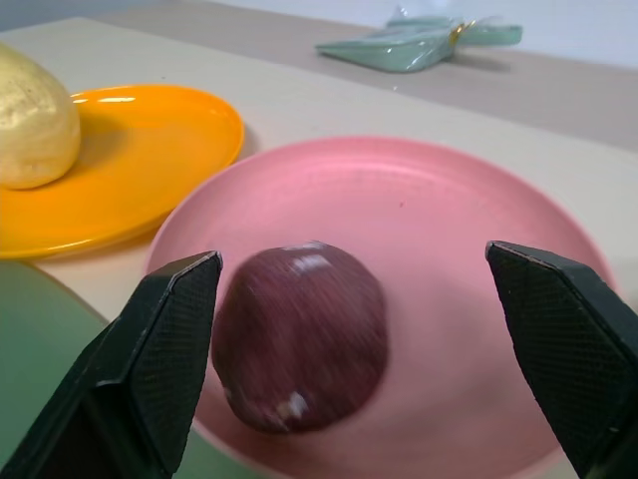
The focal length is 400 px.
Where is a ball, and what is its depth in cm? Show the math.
Pixel: (299, 336)
Edges: (293, 246), (305, 431)
Size in the image = √((305 - 293)² + (431 - 246)²) = 185 px
Real size ≈ 6.0 cm
Distance = focal length · real size / size in the image = 400 · 6.0 / 185 = 13.0 cm
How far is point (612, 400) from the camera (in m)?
0.061
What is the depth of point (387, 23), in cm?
50.8
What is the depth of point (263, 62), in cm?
42.7
